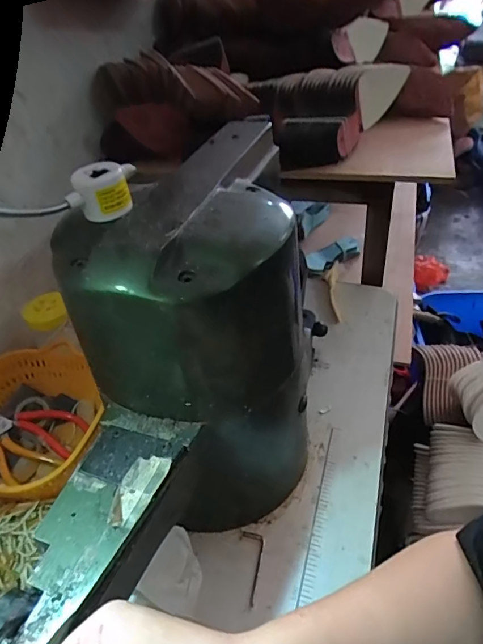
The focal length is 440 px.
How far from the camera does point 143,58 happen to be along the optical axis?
0.705 m

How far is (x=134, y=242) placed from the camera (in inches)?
12.16

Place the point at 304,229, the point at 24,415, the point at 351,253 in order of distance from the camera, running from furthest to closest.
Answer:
the point at 304,229, the point at 351,253, the point at 24,415

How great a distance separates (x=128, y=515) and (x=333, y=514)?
0.261 metres

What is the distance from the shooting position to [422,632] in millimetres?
272

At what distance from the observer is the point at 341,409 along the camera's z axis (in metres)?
0.589

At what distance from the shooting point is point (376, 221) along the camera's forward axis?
0.717m

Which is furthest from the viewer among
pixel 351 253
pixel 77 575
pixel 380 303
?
pixel 351 253

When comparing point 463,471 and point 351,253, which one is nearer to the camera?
point 463,471

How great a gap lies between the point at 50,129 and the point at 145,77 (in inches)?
6.73

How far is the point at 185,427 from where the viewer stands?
0.361 meters

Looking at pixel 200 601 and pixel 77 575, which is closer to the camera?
pixel 77 575

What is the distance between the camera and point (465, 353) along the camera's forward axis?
104.0 cm

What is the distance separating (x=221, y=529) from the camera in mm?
481

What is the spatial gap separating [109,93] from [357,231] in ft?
2.734

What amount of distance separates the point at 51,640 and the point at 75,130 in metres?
0.694

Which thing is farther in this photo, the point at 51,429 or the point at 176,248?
the point at 51,429

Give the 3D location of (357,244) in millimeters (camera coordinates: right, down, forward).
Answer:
(325, -218, 1229)

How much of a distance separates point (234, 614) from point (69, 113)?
72.1cm

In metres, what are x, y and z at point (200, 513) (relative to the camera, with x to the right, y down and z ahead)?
(-0.045, 0.210, 0.482)

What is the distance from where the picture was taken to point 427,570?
11.81 inches

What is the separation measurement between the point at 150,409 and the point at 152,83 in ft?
1.849

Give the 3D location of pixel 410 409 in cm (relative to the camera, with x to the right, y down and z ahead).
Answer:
(45.5, 23.7, 118.5)
